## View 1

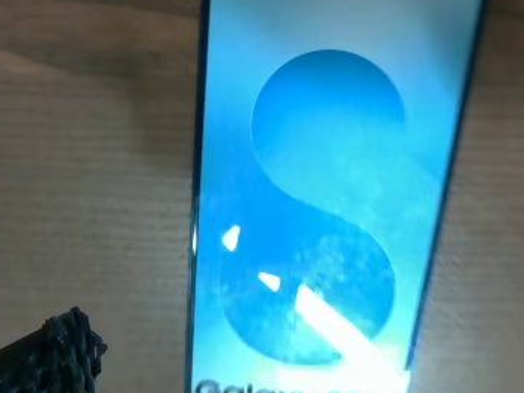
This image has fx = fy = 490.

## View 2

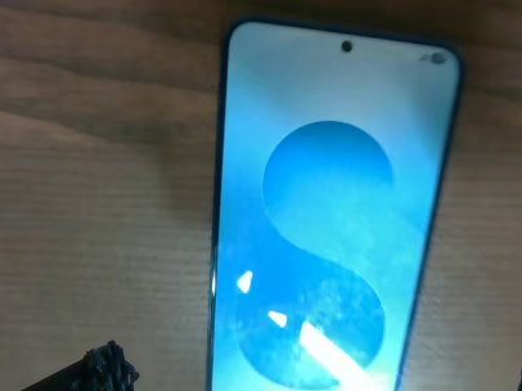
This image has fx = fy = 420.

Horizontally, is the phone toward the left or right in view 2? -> right
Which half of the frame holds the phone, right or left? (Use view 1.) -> right
